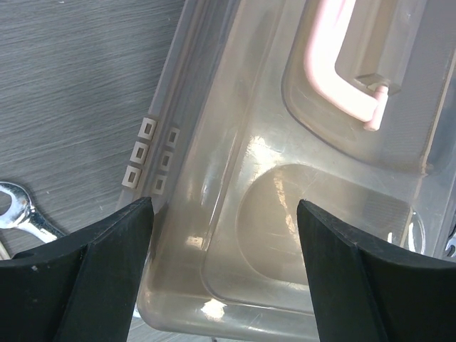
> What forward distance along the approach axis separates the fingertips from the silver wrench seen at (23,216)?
Estimated 6.2 cm.
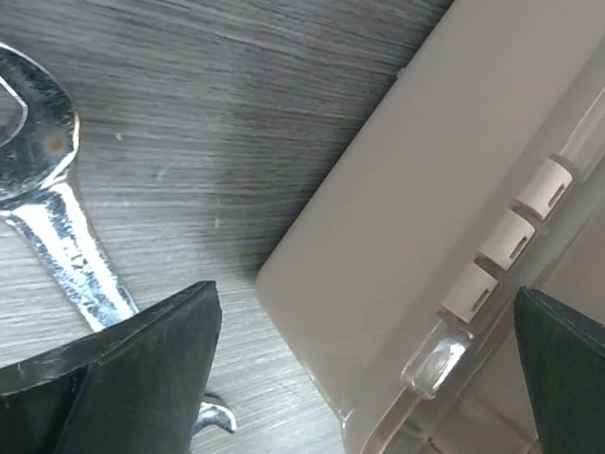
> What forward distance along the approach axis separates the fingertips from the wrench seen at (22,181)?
Estimated 2.7 cm.
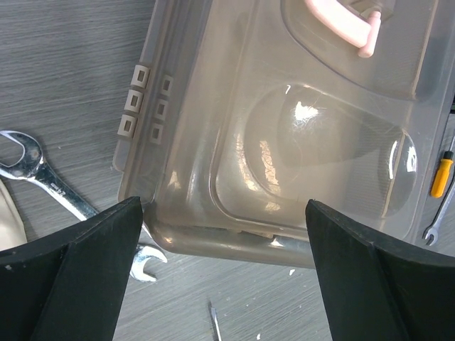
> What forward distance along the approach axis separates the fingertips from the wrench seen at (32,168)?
Estimated 10.0 cm.
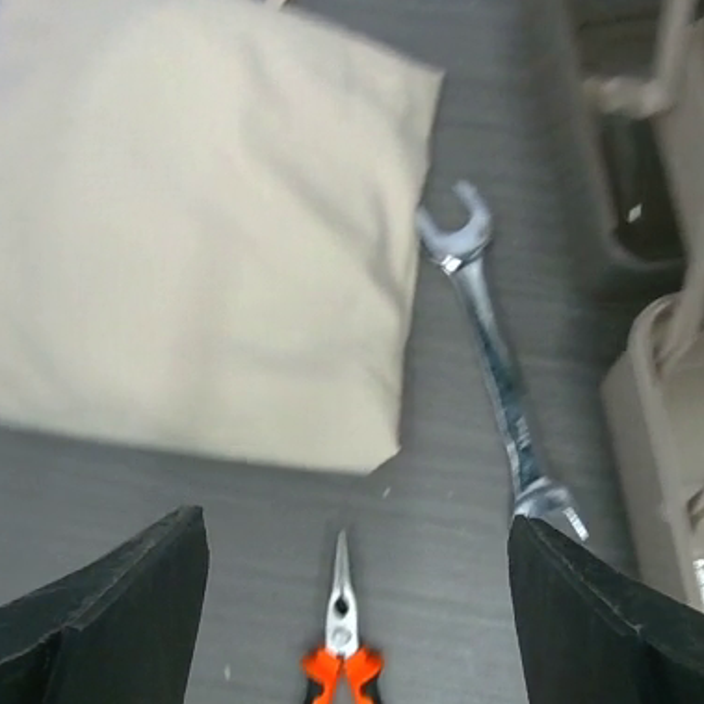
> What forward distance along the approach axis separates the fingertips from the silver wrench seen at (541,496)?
Estimated 16.1 cm.
